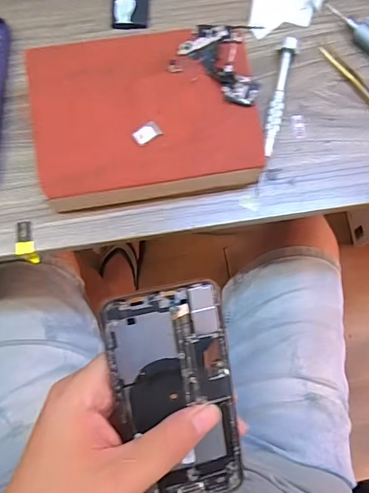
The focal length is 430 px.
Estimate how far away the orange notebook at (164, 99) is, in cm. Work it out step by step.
Endpoints: (32, 142), (259, 112)
Real span ≈ 17.3 cm
Span in pixels = sqrt((259 - 32)^2 + (142 - 112)^2) = 229 px
Distance = focal length * real span / span in pixels = 430 * 17.3 / 229 = 32.5 cm
